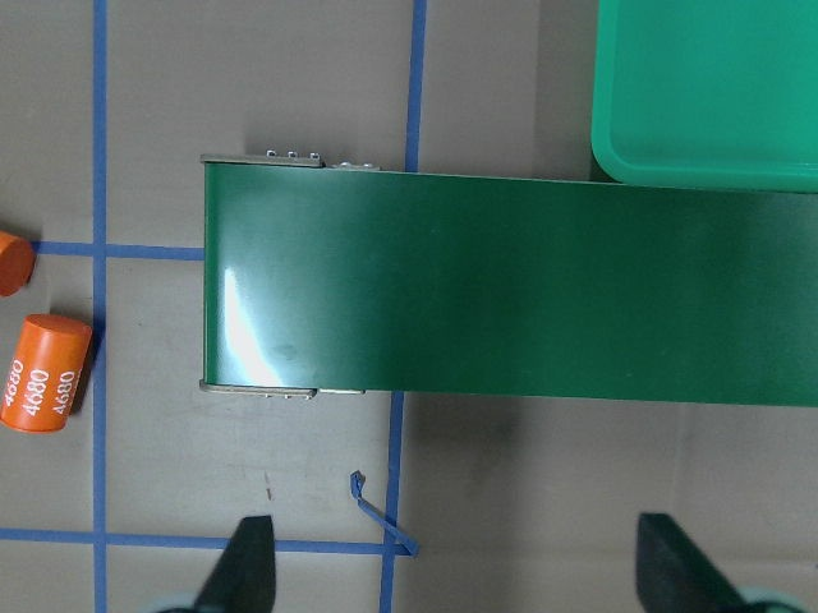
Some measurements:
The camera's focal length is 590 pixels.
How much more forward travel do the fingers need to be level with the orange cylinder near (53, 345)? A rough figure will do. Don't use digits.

Twenty-seven centimetres.

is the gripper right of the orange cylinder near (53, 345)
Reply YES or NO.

YES.

